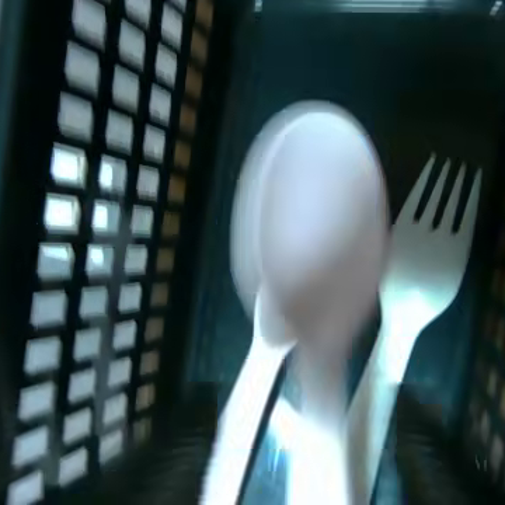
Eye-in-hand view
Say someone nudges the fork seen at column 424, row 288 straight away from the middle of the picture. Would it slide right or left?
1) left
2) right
2
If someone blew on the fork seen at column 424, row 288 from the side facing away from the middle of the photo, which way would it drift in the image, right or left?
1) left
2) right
1
